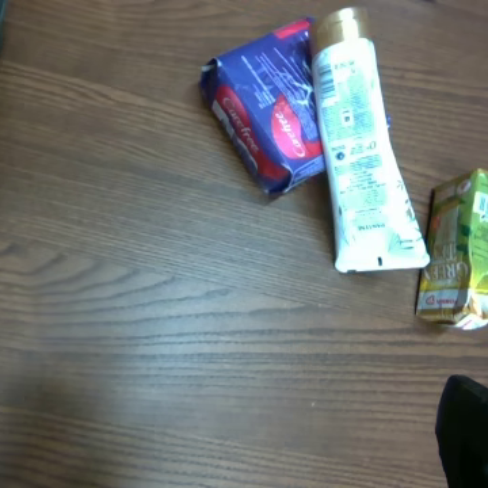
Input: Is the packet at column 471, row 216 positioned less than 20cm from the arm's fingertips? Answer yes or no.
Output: no
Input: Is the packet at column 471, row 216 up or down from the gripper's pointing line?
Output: down
